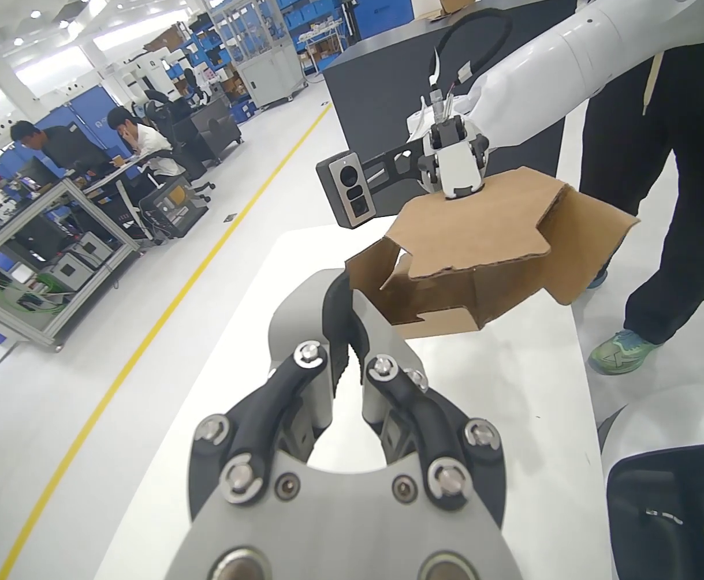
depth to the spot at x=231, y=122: 3.9m
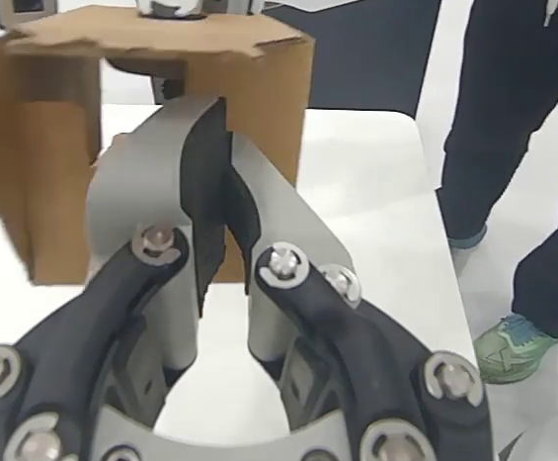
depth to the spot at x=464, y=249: 1.3m
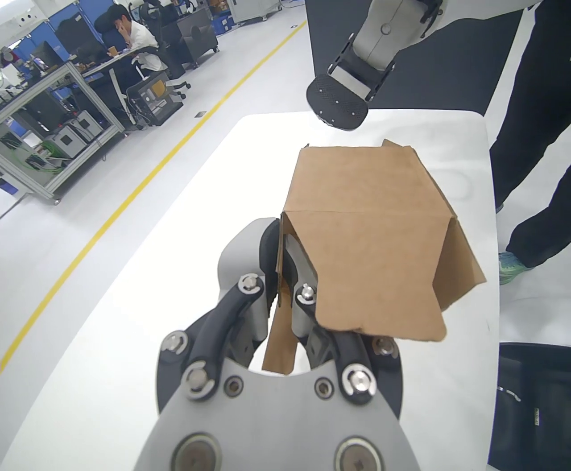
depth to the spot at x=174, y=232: 0.4m
